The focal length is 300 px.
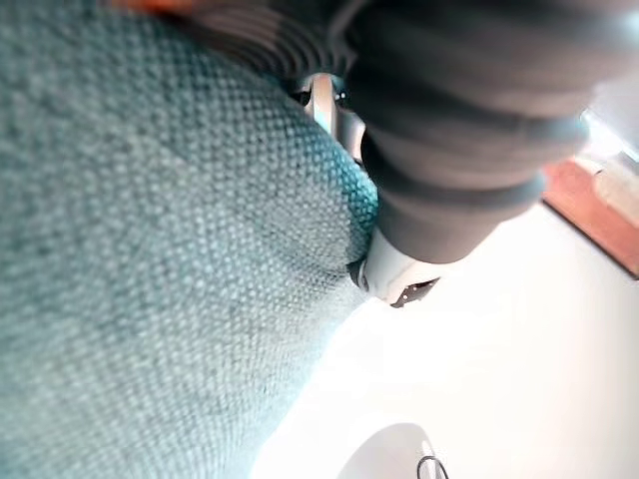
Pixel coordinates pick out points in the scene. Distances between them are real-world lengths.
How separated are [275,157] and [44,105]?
0.132 ft

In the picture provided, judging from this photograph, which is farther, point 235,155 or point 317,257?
point 317,257

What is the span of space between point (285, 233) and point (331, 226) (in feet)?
0.05

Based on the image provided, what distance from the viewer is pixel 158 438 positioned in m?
0.09

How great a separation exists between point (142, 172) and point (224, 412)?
7.6 cm

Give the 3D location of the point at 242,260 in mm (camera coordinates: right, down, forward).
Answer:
(-21, 3, 75)

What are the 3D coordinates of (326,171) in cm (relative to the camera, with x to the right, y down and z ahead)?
(0.0, -1.9, 7.5)

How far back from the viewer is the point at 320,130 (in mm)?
68

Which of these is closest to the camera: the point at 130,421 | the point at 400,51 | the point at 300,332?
the point at 400,51

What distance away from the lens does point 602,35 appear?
1.10 inches

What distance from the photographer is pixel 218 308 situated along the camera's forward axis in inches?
3.02

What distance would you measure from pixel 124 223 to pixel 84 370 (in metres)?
0.04

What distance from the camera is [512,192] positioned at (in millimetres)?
51

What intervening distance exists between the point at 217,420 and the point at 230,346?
0.03 meters

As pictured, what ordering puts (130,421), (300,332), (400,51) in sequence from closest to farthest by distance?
(400,51), (130,421), (300,332)

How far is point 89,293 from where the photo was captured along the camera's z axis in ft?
0.23

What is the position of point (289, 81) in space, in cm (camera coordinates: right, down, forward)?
(-0.8, -3.5, 6.4)

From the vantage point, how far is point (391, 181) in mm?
67

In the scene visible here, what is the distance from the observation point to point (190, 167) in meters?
0.06

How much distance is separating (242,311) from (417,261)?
0.160 ft

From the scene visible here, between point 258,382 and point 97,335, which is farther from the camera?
point 258,382

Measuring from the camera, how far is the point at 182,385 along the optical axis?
0.08 metres

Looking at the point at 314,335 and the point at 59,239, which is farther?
the point at 314,335
